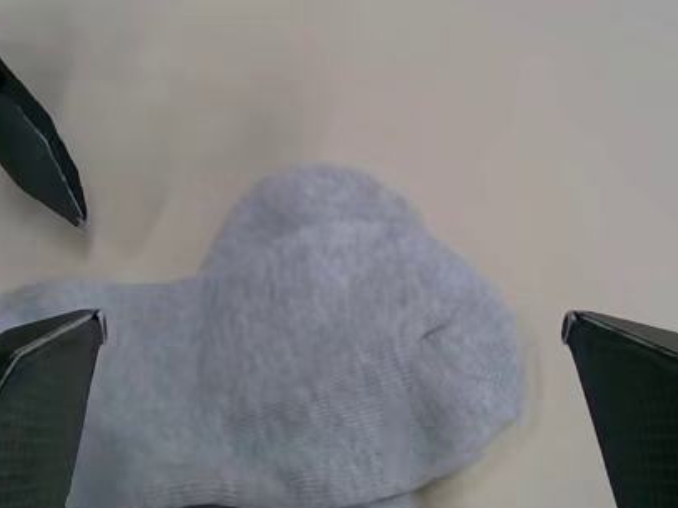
Distance of pixel (390, 502) from the lens? Give it in inches.
Answer:
6.4 inches
What's the distance to pixel (500, 330) from the camera position? Give it in inches.
Answer:
7.2 inches
From where this photo was taken, how far away is pixel (467, 363)? Give it in inches.
Answer:
7.1 inches
distance camera pixel (57, 194)
Give it in inches.
Answer:
9.0 inches
Work out how far pixel (175, 305) is from the camera's viewpoint. Give it in inches.
Answer:
8.1 inches
